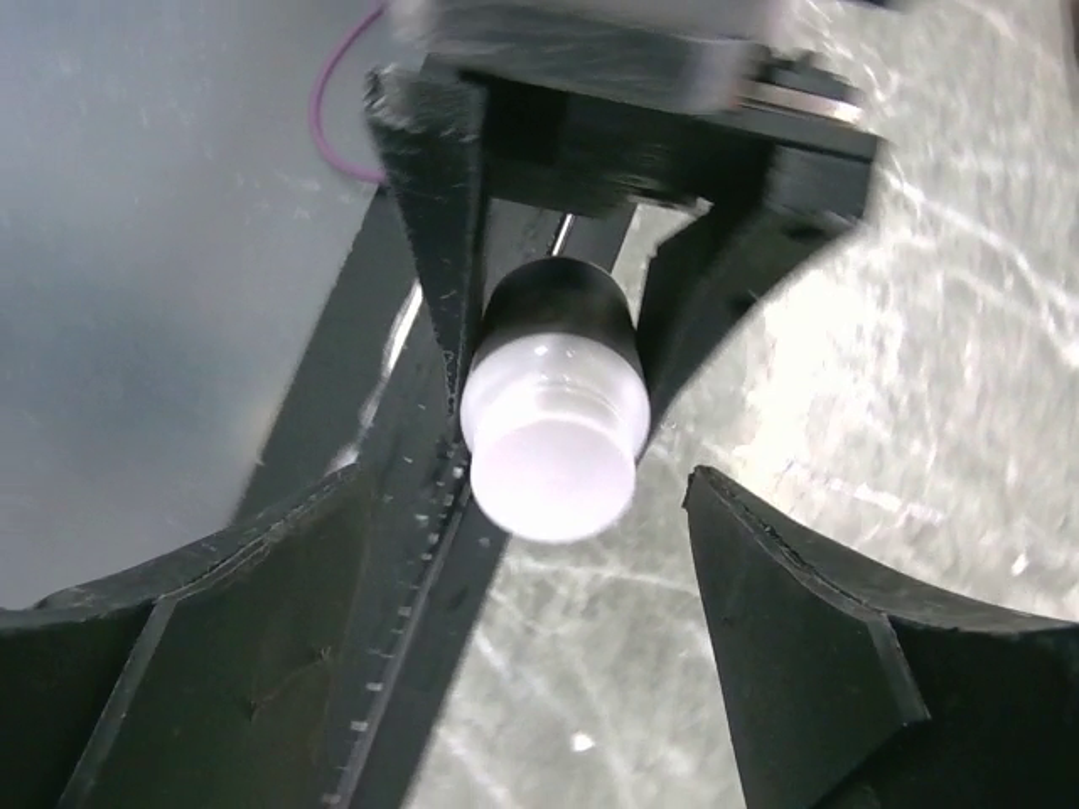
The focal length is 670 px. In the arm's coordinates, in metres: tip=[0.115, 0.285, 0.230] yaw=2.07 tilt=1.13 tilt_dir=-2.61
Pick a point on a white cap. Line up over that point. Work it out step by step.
White cap: at (557, 413)
Going straight down, the gripper lands at: (529, 484)
Gap right in the picture ~ 0.007 m
Gap up in the picture ~ 0.013 m
Picture right, in the arm's axes = (cos(yaw), sin(yaw)) = (cos(2.07), sin(2.07)) = (-0.479, 0.878)
Picture up, in the arm's axes = (-sin(yaw), cos(yaw)) = (-0.878, -0.479)
Move = gap right * picture right + gap up * picture up = 0.007 * (-0.479, 0.878) + 0.013 * (-0.878, -0.479) = (-0.015, 0.000) m
Target = tip + move = (0.115, 0.285) + (-0.015, 0.000) = (0.100, 0.285) m
Length of the move = sqrt((-0.015)**2 + 0.000**2) = 0.015 m
Lined up already (within 0.02 m)? 0.015 < 0.02, so yes
